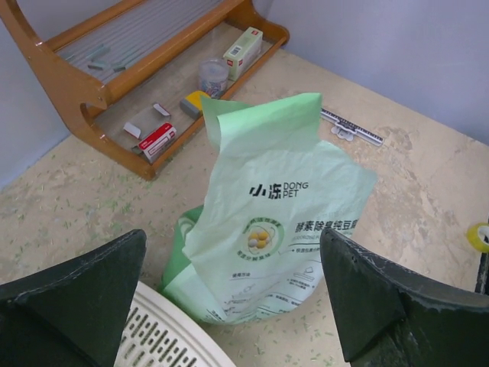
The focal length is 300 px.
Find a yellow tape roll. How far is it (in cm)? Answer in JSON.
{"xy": [476, 233], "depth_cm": 48.5}
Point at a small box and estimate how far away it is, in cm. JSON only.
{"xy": [241, 53], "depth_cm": 59.5}
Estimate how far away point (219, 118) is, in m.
0.191
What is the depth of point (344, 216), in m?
0.320
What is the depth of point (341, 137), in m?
0.580
